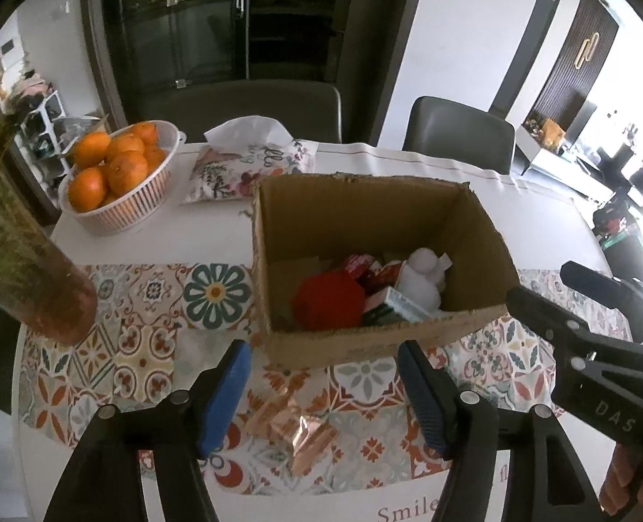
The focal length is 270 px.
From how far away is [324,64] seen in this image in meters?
1.24

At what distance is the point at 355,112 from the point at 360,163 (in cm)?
121.5

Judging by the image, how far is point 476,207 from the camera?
0.843 feet

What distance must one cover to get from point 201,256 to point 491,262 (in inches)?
14.25

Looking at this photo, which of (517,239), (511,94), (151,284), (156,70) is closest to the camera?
(151,284)

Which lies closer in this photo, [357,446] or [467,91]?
[357,446]

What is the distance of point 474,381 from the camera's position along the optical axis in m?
0.30

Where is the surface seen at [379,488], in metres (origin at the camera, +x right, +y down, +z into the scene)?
(0.066, 0.255, 0.220)

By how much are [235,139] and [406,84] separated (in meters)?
1.14

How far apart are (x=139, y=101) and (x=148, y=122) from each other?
118.2 cm

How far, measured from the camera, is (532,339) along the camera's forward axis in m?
0.34

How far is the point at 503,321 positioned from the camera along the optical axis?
35.0cm

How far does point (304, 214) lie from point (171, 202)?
0.27 meters

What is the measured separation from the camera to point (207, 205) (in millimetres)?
402

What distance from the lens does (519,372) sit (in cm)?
30.6

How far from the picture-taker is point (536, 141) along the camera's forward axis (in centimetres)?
171.5

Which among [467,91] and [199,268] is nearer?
[199,268]

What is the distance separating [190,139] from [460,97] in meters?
1.35

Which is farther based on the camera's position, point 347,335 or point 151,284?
point 151,284

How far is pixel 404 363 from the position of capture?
10.6cm

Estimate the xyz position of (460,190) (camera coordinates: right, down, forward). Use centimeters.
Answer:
(15.6, -8.2, 27.1)

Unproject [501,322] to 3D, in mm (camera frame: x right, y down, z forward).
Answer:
(283, 93, 350)

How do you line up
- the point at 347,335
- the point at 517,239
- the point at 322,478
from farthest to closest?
1. the point at 517,239
2. the point at 322,478
3. the point at 347,335
